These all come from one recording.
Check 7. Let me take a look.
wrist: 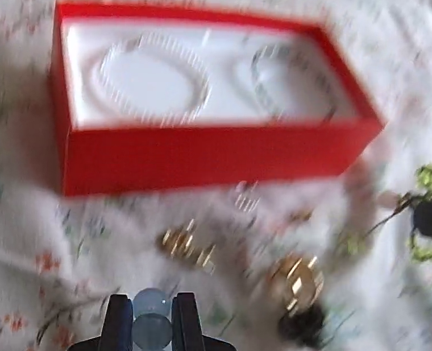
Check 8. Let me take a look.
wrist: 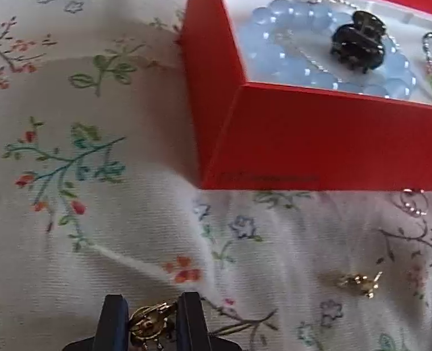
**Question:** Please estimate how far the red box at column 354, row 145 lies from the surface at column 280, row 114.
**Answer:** 3.8cm

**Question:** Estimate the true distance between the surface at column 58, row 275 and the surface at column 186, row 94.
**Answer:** 9.2cm

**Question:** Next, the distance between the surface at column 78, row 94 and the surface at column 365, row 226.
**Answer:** 13.1cm

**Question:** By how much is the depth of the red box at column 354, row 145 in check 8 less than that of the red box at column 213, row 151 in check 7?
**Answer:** 5.6cm

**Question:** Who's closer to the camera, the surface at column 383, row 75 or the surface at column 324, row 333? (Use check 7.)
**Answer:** The surface at column 324, row 333

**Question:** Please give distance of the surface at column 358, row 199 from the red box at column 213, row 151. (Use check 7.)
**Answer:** 11.7cm

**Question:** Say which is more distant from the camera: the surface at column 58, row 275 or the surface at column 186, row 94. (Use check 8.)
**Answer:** The surface at column 186, row 94

